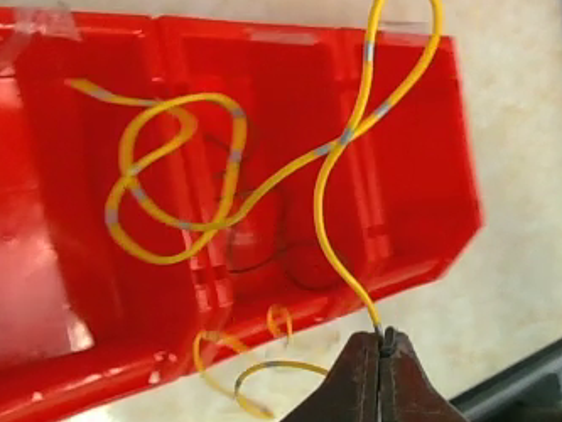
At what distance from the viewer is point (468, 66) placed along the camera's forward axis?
624 mm

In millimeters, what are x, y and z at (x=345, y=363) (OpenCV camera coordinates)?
(12, 28, 119)

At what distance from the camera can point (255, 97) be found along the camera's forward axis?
0.445 m

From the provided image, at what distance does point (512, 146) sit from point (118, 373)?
48.4 centimetres

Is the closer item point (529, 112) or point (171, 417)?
point (171, 417)

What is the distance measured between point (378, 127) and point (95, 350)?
0.278 meters

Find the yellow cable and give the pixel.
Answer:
(319, 205)

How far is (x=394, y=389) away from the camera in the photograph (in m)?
0.104

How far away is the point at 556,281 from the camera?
0.699m

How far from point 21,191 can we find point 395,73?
0.882ft

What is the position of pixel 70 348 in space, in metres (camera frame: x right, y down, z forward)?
(-0.109, 0.072, 0.357)

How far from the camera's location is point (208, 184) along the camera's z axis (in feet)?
1.079

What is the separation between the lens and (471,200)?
475mm

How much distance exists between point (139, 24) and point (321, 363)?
263 millimetres

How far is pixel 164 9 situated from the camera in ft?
1.377

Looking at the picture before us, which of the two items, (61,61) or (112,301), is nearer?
(61,61)

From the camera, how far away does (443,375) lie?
55.5 cm

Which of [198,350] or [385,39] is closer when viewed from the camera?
[198,350]
